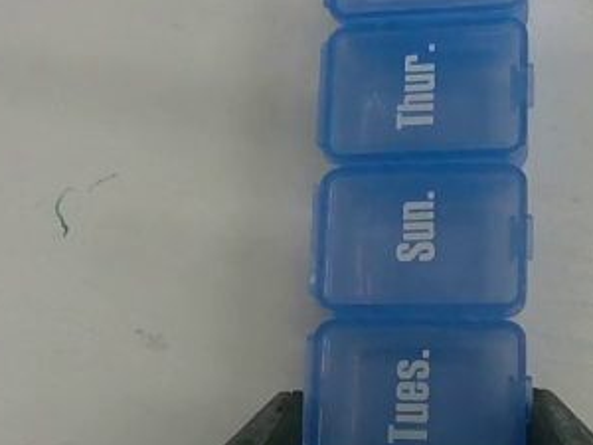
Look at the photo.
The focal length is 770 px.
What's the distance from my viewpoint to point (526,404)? 12.8 cm.
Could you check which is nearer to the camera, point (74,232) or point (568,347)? Point (568,347).
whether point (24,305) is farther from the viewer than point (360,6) Yep.
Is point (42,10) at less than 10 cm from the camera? Nope.
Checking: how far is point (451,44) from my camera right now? 14.8 cm.
